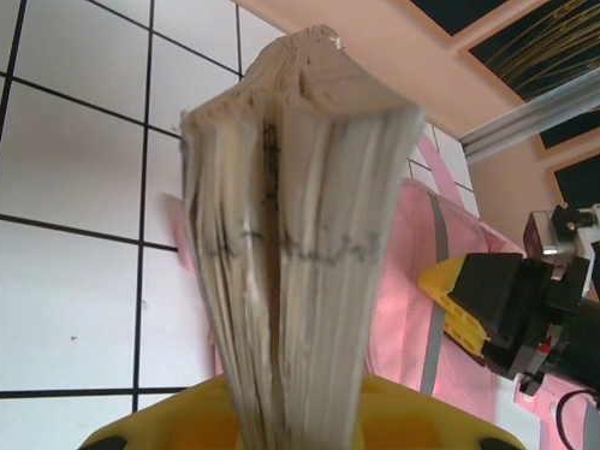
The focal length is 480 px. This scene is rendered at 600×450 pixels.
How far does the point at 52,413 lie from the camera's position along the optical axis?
0.863 feet

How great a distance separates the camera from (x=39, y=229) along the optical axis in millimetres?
290

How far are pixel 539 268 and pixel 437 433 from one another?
0.292 m

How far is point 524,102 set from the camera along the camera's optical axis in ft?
2.679

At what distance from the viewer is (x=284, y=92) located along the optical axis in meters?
0.062

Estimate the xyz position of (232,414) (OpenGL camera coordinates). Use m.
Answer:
(-0.010, -0.028, -0.070)

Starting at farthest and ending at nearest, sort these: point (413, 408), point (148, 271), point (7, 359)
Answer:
point (148, 271) > point (7, 359) > point (413, 408)

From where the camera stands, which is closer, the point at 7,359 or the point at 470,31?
the point at 7,359

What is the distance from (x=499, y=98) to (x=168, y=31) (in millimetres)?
583

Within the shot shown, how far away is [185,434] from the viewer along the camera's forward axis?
0.235ft

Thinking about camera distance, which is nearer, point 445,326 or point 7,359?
point 7,359

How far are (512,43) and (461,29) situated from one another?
0.309ft

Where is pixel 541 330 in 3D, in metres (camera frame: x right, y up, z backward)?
(0.151, -0.066, -0.301)

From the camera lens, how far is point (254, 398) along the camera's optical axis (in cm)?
5.8

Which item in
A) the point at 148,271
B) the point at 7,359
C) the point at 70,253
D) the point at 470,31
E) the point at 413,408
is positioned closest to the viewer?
the point at 413,408

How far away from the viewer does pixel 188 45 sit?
0.438 metres

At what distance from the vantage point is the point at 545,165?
813mm

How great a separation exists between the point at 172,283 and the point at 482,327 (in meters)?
0.218

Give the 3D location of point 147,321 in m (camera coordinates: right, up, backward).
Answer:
(-0.104, -0.066, -0.321)

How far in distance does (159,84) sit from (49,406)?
0.259 meters

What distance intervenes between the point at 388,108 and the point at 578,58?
32.30 inches

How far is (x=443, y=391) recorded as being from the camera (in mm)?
369

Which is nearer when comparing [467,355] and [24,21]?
[24,21]
